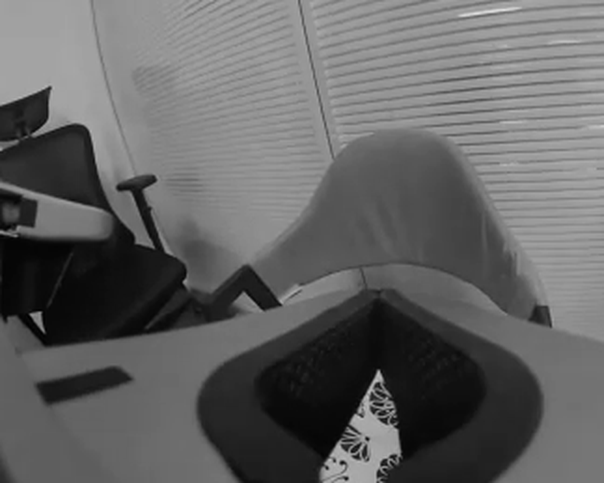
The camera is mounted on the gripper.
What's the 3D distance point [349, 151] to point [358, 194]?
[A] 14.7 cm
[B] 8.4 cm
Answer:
[B] 8.4 cm
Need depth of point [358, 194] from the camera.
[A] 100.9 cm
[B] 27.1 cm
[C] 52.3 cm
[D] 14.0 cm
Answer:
[C] 52.3 cm
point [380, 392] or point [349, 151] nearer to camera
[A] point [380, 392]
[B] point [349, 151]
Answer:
[A] point [380, 392]
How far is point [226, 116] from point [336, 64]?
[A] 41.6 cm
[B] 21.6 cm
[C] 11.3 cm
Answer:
[A] 41.6 cm
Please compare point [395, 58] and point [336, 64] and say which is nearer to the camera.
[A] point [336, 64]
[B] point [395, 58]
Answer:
[B] point [395, 58]
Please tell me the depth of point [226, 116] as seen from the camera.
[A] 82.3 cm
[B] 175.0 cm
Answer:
[A] 82.3 cm
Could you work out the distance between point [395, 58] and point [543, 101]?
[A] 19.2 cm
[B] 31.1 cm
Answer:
[B] 31.1 cm
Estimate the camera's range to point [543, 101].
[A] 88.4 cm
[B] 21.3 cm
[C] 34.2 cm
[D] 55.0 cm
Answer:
[C] 34.2 cm
